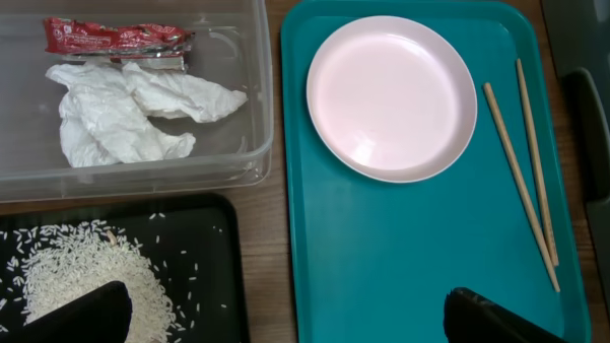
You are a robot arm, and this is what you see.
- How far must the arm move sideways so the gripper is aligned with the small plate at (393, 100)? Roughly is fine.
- 12 cm to the right, more or less.
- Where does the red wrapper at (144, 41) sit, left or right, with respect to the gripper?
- Going by the photo, left.
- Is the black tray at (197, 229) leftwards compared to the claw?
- Yep.
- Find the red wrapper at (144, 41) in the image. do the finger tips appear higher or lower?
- In the image, the finger tips appear lower than the red wrapper at (144, 41).
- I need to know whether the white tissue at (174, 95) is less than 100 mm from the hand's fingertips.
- Nope.
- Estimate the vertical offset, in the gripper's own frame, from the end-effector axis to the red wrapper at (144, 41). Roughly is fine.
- You'd move 6 cm up.
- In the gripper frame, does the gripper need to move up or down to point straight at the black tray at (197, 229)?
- The gripper should go down.
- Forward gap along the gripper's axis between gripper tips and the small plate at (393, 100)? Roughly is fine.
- About 30 cm.
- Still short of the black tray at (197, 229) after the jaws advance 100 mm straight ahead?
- Yep.
